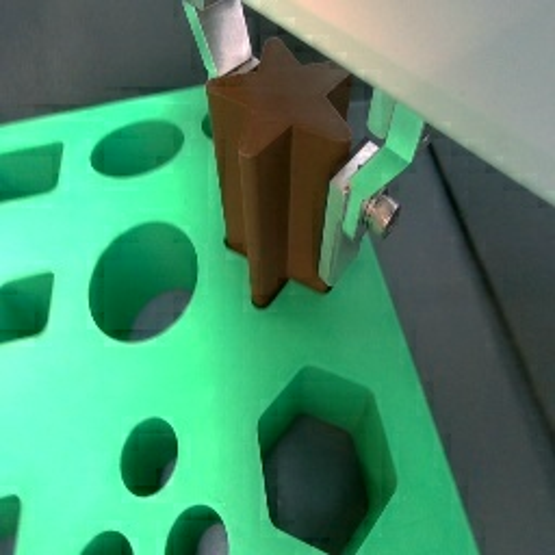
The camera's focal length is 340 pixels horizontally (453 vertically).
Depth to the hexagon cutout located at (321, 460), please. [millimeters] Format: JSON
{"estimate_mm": 157}
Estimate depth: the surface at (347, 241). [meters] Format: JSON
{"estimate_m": 0.129}
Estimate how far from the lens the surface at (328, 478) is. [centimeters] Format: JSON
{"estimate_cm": 15.4}
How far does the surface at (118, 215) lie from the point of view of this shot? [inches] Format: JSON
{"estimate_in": 6.9}
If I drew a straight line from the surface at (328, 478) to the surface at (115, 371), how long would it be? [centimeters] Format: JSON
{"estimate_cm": 10.0}
